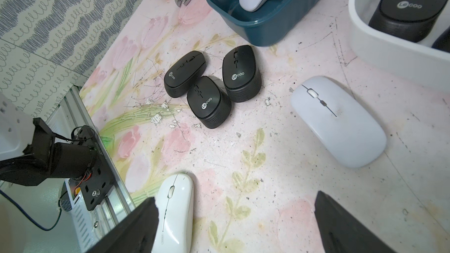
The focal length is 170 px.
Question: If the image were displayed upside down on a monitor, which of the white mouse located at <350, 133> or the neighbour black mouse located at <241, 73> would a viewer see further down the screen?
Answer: the neighbour black mouse

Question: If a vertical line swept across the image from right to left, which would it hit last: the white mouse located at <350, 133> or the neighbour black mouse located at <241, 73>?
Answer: the neighbour black mouse

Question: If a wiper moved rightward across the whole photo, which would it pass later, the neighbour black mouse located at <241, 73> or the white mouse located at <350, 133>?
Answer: the white mouse

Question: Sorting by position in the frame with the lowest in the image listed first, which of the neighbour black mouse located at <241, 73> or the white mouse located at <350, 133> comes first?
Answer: the white mouse

